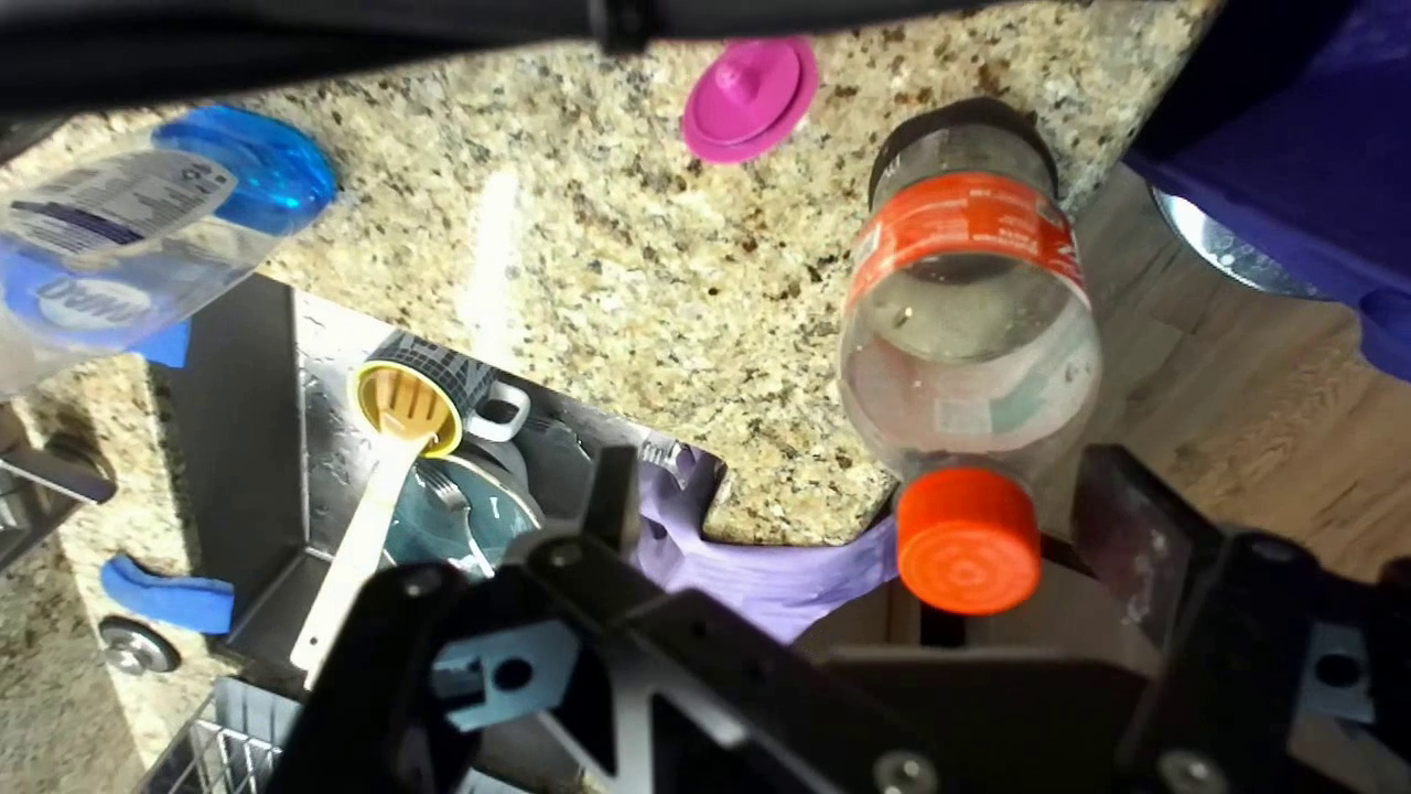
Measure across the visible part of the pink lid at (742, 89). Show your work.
Real size ≈ 3.6 cm
Endpoints: (712, 62), (789, 132)
Size in the image = sqrt((789 - 712)^2 + (132 - 62)^2) = 104 px
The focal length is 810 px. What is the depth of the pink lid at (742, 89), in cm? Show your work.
Depth = focal length * real size / size in the image = 810 * 3.6 / 104 = 28.0 cm
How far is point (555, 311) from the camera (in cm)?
45.1
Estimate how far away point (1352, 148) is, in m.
0.32
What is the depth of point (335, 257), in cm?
46.7
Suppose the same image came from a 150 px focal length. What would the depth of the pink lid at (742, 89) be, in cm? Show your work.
Depth = focal length * real size / size in the image = 150 * 3.6 / 104 = 5.2 cm
